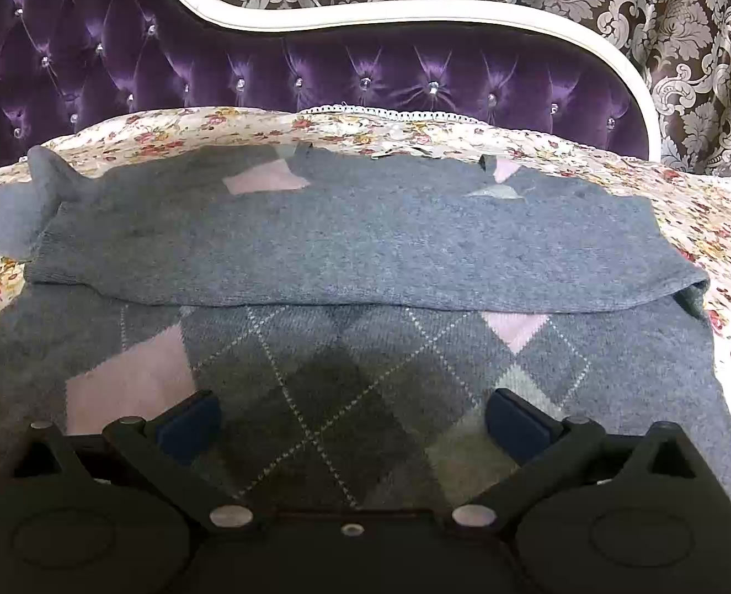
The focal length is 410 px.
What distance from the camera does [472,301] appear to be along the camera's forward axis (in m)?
0.177

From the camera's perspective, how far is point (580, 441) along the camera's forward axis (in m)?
0.076

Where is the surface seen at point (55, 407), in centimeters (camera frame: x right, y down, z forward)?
(-11.3, 4.0, 11.5)

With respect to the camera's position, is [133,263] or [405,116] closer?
[133,263]

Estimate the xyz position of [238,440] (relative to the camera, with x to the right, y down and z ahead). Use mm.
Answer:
(-39, 44, 117)

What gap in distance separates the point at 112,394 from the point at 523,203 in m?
0.272

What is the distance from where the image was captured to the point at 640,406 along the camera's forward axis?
133 millimetres

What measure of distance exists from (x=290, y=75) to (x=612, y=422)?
59.7cm

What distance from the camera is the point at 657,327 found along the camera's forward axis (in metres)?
0.174

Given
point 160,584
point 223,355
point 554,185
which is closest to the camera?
point 160,584

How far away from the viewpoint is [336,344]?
0.154 m

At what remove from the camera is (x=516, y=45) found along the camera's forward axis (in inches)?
19.23

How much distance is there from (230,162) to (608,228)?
0.296 meters

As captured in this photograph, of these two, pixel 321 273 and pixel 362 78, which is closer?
pixel 321 273

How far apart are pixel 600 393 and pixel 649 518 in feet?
0.343

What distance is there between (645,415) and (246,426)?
147mm

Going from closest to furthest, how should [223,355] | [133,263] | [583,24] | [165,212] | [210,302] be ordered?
[223,355] → [210,302] → [133,263] → [165,212] → [583,24]

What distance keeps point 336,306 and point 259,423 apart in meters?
0.065

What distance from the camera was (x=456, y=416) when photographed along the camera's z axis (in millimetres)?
128

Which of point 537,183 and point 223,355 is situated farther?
point 537,183

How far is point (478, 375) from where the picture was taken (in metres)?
0.144

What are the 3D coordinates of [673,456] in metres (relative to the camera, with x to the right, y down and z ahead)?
(0.068, 0.035, 0.066)

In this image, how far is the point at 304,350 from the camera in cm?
15.1
